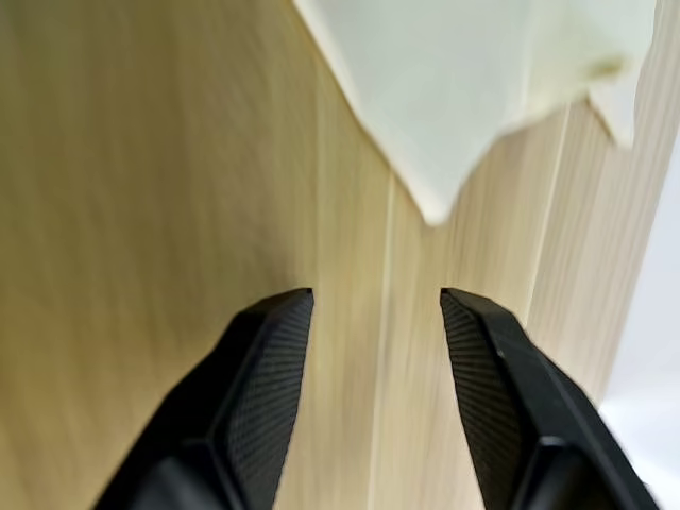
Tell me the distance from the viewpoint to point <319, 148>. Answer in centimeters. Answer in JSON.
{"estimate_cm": 9.9}
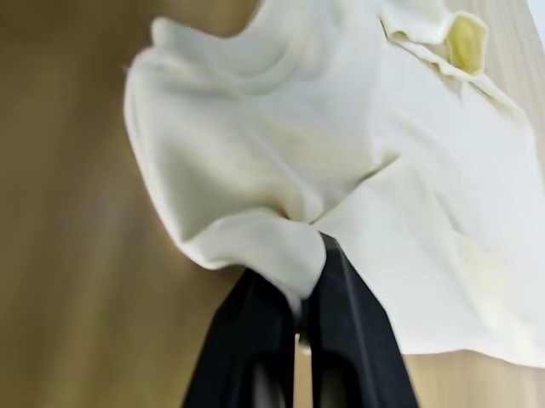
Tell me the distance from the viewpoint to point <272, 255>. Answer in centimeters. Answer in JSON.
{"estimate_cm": 6.5}
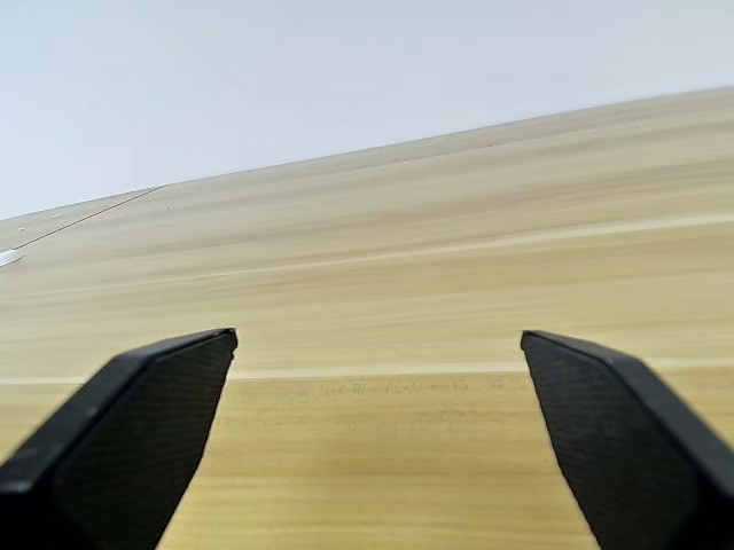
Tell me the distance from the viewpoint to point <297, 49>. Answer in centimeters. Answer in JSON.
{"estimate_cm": 49.7}
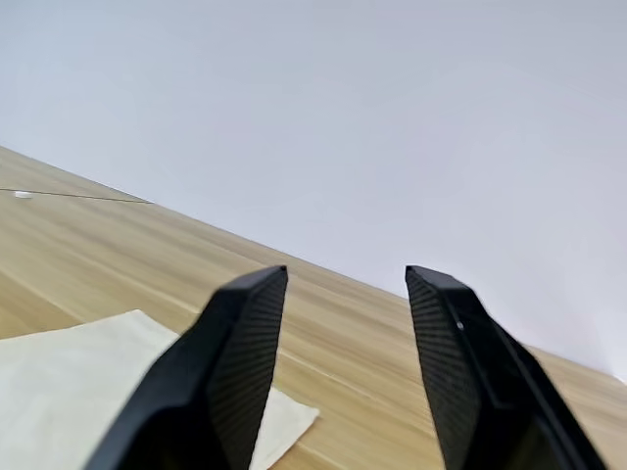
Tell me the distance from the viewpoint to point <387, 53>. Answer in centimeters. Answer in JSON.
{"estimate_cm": 52.9}
